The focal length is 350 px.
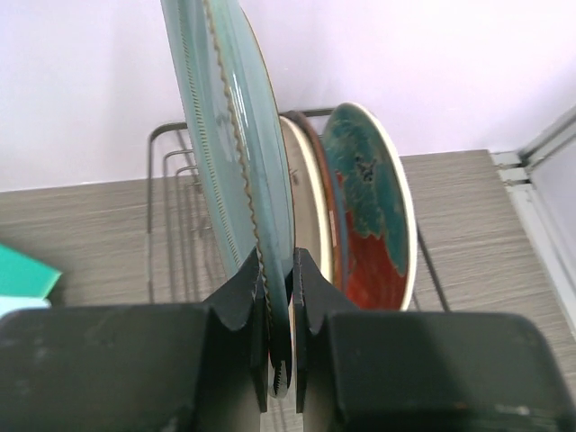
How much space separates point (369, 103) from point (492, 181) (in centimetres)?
25.6

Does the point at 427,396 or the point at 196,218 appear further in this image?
the point at 196,218

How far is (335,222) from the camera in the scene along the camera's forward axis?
0.775ft

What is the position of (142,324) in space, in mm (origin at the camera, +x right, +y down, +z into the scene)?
(-14, 10, 33)

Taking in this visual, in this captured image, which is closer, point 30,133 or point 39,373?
point 39,373

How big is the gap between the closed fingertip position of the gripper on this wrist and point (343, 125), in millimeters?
232

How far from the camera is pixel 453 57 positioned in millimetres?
361

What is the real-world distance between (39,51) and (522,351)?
357 millimetres

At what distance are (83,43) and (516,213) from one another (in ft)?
1.831

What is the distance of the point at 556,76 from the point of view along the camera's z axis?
0.421 m

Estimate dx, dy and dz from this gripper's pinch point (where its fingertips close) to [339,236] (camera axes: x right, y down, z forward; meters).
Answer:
(0.037, -0.004, 0.092)

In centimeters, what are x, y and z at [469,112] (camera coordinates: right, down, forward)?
(23.5, -13.4, 45.6)

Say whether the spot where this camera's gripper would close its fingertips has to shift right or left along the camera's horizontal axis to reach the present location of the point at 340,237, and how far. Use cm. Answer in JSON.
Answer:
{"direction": "right", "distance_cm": 3.8}

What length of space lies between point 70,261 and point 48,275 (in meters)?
0.048

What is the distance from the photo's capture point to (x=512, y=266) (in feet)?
1.538

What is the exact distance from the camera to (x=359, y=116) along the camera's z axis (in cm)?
29.8

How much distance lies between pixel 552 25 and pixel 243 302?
0.430 metres

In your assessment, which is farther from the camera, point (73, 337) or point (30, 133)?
point (30, 133)

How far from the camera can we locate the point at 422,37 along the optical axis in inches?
13.01

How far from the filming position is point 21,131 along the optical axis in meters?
0.348

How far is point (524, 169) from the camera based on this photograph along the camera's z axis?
1.864ft

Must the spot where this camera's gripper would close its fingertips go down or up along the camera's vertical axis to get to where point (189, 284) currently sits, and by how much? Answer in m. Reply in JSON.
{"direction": "down", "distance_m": 0.063}

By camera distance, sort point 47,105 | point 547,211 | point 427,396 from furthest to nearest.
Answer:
point 547,211
point 47,105
point 427,396

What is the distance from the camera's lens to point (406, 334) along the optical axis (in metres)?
0.033

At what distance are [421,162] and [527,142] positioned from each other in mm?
192

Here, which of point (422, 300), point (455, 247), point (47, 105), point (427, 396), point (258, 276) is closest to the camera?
point (427, 396)

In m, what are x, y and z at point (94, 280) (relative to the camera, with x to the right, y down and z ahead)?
(-0.226, 0.075, 0.404)
